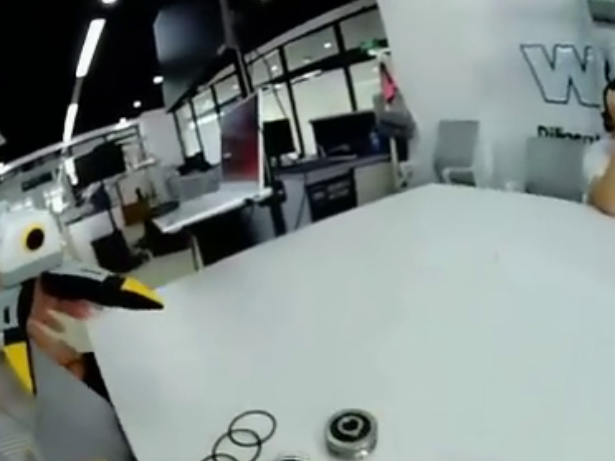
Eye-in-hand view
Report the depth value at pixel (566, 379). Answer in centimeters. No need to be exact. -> 25cm, roughly.
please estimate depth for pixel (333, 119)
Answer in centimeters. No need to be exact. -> Its depth is about 359cm.
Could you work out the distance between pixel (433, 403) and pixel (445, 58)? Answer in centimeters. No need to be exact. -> Close to 266cm.
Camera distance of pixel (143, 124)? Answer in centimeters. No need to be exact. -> 498cm.
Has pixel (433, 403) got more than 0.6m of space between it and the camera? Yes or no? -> No
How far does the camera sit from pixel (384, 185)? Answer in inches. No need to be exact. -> Somewhere near 107in.
